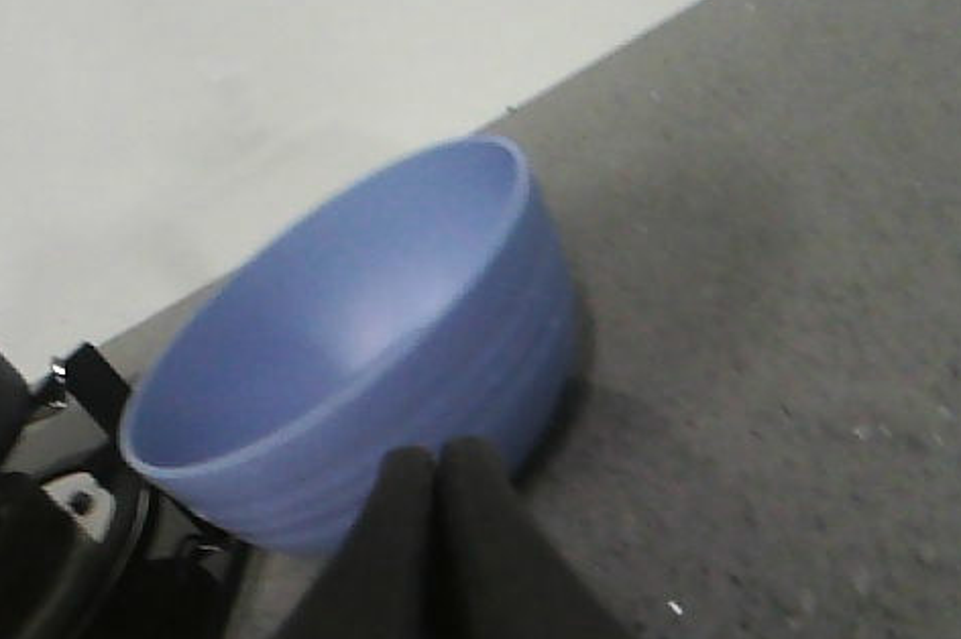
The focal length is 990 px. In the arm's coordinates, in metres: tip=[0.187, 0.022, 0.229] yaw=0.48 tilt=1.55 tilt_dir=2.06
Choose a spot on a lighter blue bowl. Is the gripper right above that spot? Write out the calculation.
Lighter blue bowl: pixel (365, 346)
Where the gripper would land: below the picture
Gap right in the picture ≈ -0.080 m
Gap up in the picture ≈ 0.234 m
Picture right, in the arm's axes = (cos(yaw), sin(yaw)) = (cos(0.48), sin(0.48)) = (0.887, 0.462)
Picture up, in the arm's axes = (-sin(yaw), cos(yaw)) = (-0.462, 0.887)
Move = gap right * picture right + gap up * picture up = -0.080 * (0.887, 0.462) + 0.234 * (-0.462, 0.887) = (-0.179, 0.171) m
Target = tip + move = (0.187, 0.022) + (-0.179, 0.171) = (0.008, 0.193) m
Length of the move = sqrt((-0.179)^2 + 0.171^2) = 0.248 m
Lined up (within 0.02 m)? 0.248 >= 0.02, so no
